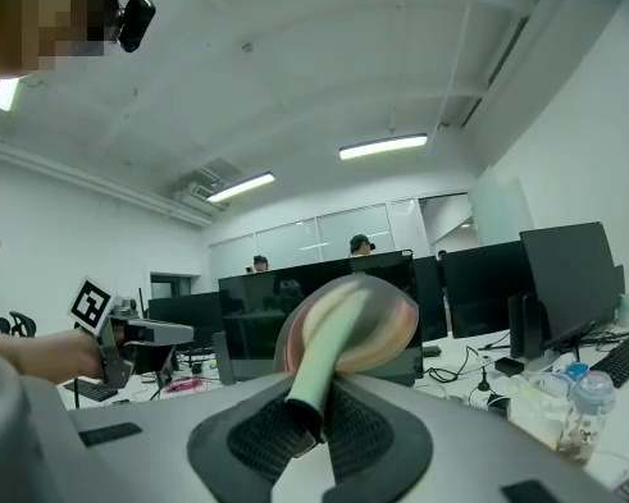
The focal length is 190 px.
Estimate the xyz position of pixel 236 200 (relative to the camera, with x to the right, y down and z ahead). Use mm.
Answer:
(-1602, -1080, 3826)

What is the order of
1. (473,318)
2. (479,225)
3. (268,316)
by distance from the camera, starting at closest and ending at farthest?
(268,316) < (473,318) < (479,225)

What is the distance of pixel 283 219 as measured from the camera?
11.343 ft

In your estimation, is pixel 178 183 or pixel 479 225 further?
pixel 178 183

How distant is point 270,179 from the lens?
282.3 cm

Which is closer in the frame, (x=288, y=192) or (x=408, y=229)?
(x=408, y=229)

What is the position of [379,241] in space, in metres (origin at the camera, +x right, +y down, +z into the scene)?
(1.030, -0.174, 2.977)

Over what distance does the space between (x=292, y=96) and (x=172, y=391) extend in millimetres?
3245

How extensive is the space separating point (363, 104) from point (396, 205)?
1.57 metres

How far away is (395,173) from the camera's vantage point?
120.39 inches

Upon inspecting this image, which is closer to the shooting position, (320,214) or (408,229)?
(408,229)

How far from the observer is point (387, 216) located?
3000mm

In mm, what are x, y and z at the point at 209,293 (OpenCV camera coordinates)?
(-721, 276, 1204)

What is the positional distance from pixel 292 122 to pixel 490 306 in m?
2.98

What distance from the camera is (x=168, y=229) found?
3.25 metres

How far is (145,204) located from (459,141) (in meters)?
5.45

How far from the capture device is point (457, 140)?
2.84 metres

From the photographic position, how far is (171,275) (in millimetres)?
3196

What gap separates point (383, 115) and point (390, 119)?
153 millimetres

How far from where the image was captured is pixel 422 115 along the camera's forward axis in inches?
104.38

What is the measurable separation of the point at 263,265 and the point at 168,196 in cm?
261.0

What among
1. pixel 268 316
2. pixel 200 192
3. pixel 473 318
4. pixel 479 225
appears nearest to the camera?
pixel 268 316

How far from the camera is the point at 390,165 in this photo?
309.9 cm
